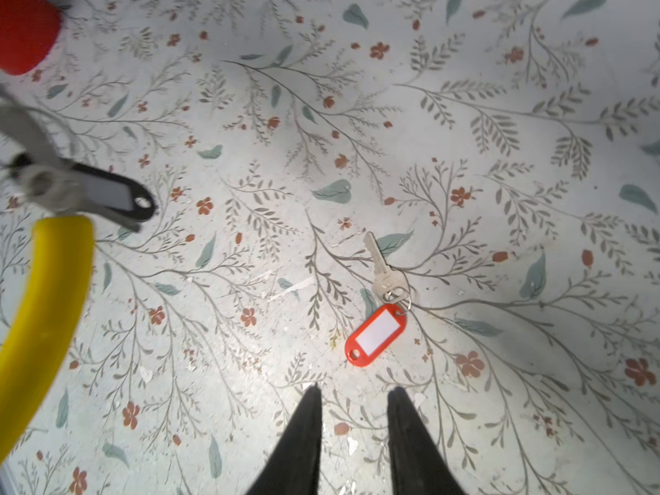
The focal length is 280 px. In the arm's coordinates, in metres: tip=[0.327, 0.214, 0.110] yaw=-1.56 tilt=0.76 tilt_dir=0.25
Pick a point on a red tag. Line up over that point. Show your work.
Red tag: pixel (382, 328)
Spot straight below the gripper: (384, 362)
Offset right in the image ≈ 0.000 m
Offset up in the image ≈ 0.021 m
Image right, in the arm's axes = (cos(yaw), sin(yaw)) = (cos(-1.56), sin(-1.56)) = (0.011, -1.000)
Image up, in the arm's axes = (-sin(yaw), cos(yaw)) = (1.000, 0.011)
Move = offset right × image right + offset up × image up = 0.000 × (0.011, -1.000) + 0.021 × (1.000, 0.011) = (0.021, 0.000) m
Goal = tip + move = (0.327, 0.214) + (0.021, 0.000) = (0.348, 0.214) m
Length of the move = √(0.021² + 0.000²) = 0.021 m
Lined up before the move (within 0.02 m)? 0.021 ≥ 0.02, so no
